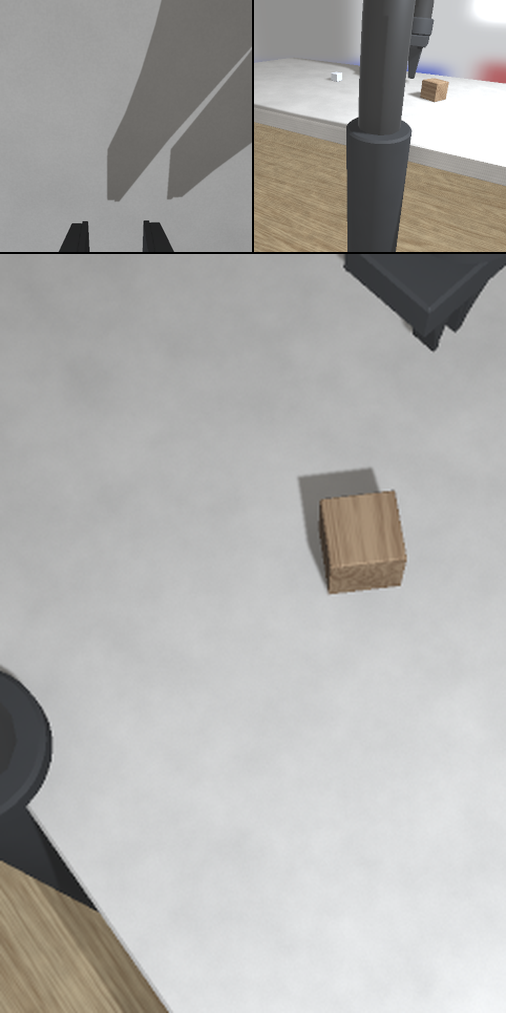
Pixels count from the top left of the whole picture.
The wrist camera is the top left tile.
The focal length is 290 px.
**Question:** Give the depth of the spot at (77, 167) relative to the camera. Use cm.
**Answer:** ~9 cm.

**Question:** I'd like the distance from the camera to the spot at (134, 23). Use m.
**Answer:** ~0.08 m.

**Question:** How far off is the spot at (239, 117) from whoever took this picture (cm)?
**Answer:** ~9 cm.

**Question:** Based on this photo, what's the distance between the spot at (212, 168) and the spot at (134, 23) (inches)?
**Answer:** ~2 in.

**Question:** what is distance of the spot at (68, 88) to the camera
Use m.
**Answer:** ~0.08 m.

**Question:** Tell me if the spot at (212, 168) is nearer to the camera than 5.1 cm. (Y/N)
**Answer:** N.

